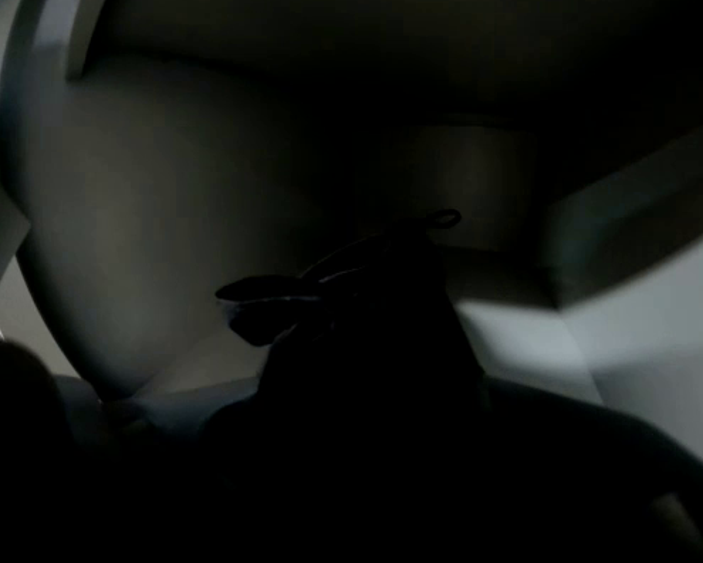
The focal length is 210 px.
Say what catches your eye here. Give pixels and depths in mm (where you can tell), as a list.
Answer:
- back wall [460,182]: 274 mm
- dark folded umbrella [367,324]

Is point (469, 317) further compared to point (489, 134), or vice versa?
point (489, 134)

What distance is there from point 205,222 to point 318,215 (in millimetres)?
158

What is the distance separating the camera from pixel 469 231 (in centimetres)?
29.9

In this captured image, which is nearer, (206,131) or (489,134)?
(206,131)

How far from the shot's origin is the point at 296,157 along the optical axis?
0.223 m

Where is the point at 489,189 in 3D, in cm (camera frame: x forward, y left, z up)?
(25.8, -20.1, 13.4)

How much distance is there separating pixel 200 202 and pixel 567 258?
0.320 m

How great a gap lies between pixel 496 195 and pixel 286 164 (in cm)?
28.9

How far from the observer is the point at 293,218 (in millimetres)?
241

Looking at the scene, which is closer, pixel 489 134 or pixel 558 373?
pixel 558 373

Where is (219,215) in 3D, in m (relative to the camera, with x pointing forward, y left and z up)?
(0.160, 0.109, 0.052)

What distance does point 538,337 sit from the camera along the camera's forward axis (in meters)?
0.131

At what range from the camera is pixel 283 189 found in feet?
0.716

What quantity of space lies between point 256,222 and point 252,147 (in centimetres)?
7.0

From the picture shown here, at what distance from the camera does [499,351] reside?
0.130 metres

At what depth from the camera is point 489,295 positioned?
0.629 feet

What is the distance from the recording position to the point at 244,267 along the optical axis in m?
0.196
